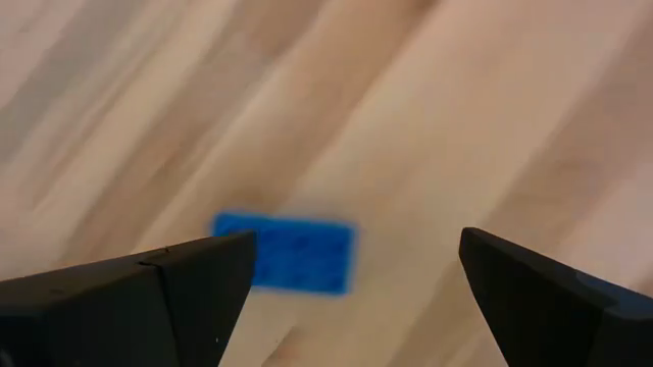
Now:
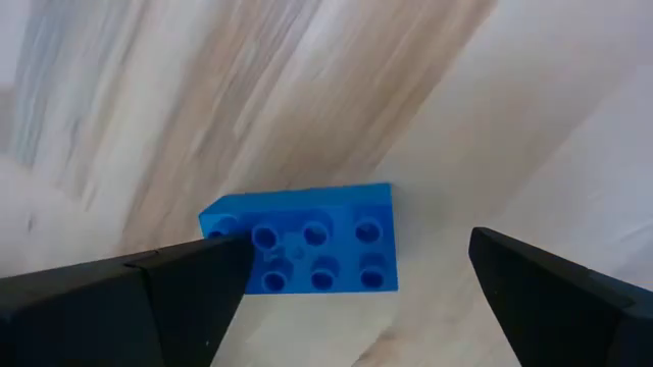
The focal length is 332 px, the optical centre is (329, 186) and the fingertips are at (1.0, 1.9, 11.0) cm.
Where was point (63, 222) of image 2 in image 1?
[6, 233]
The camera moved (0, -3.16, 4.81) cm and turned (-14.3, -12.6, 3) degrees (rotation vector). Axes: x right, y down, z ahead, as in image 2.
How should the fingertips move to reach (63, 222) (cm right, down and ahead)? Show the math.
In image 1: (6, 233)
Lens distortion: small
With the camera's turn undone = (6, 233) rotated by (14.3, 12.6, -3) degrees = (127, 161)
Disparity in x = 127 - 63 = 64 px
Pixels from centre = 127 - 329 = -202 px
Depth = (focal length × move right - pixels from centre × move ahead) / disparity = (332 × 0 - (-202) × 4.81) / 64 = (0 - (-971.62)) / 64 = 971.62 / 64 = 15.2 cm
Right of the camera ≈ -12.4 cm
Down from the camera ≈ 1.7 cm
From the fingertips = (right, down, depth) - fingertips = (-12.4, 1.7, 15.2) - (1.0, 1.9, 11.0) = (-13.4, -0.2, 4.2) cm
Between the fingers? no
